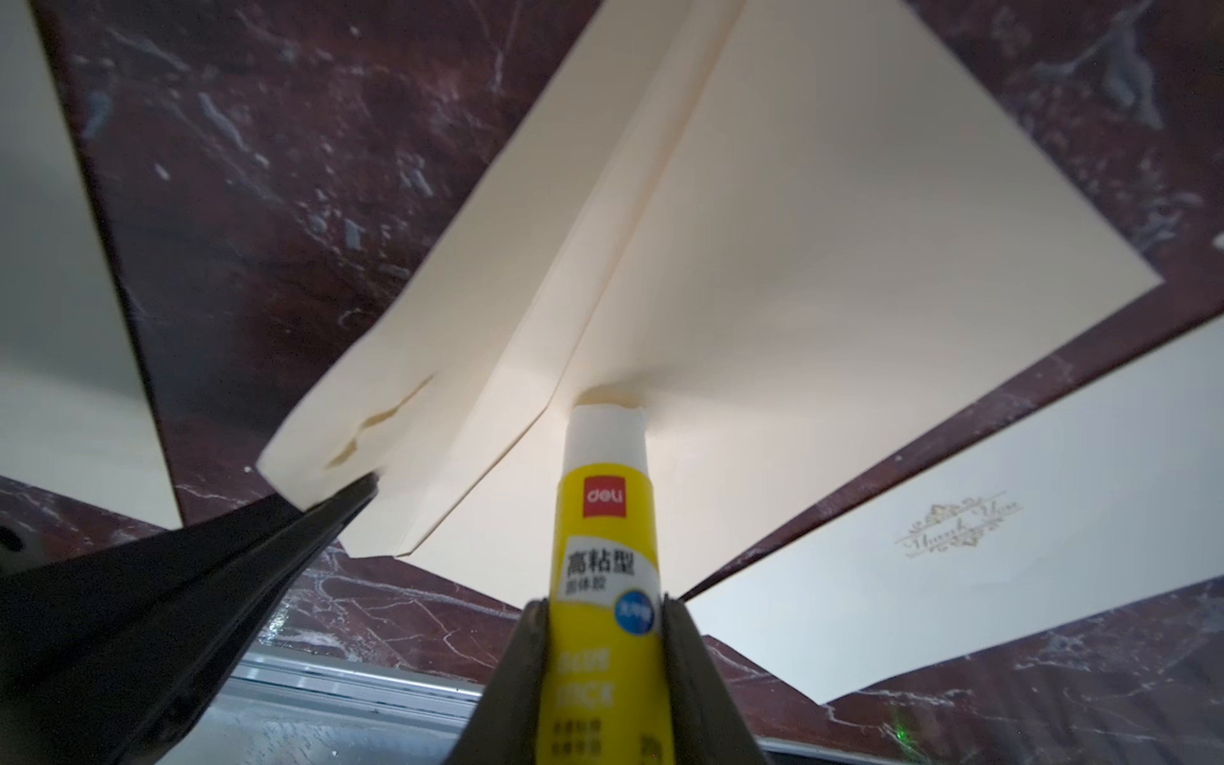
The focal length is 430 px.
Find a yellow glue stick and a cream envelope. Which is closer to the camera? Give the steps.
Yellow glue stick: pixel (605, 707), depth ~ 7.1 cm
Cream envelope: pixel (864, 253), depth ~ 9.6 cm
Depths: 7.1 < 9.6
Closer: yellow glue stick
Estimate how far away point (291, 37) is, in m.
0.084
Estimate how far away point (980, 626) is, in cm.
17.5
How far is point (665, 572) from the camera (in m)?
0.172
